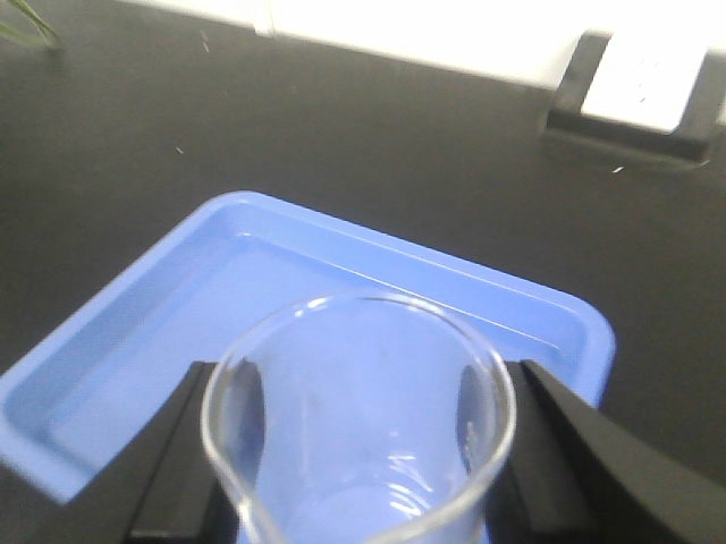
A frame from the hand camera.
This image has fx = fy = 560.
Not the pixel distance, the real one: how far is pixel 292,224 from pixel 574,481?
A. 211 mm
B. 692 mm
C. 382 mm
C. 382 mm

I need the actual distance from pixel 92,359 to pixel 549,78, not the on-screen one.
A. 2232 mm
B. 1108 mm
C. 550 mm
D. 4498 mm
C. 550 mm

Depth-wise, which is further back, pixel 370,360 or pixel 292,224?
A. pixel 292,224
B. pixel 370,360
A. pixel 292,224

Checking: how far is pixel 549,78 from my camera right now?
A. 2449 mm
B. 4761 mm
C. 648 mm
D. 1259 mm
C. 648 mm

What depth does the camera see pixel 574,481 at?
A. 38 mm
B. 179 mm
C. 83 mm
C. 83 mm

